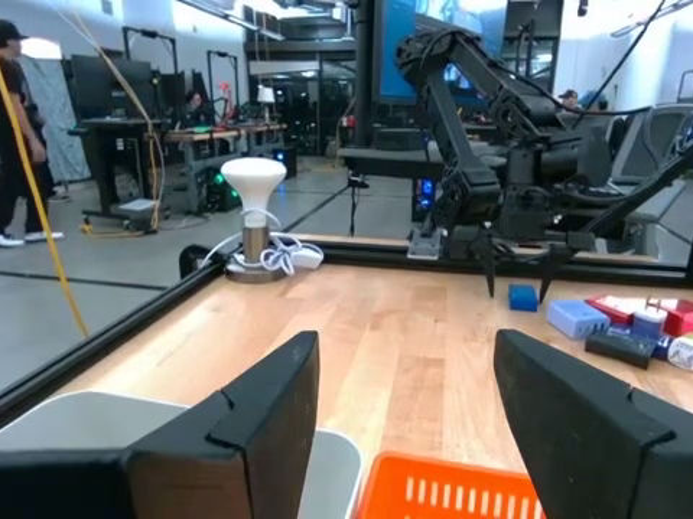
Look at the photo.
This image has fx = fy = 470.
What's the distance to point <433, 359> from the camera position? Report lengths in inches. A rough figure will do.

About 19 in.

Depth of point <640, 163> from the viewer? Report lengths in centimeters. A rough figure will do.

About 160 cm.

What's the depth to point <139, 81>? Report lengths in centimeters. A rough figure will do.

About 427 cm.

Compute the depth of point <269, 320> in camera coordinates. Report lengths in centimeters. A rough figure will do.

About 58 cm.

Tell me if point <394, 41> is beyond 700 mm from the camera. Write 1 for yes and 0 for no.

1

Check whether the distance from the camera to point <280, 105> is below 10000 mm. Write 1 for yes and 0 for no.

1

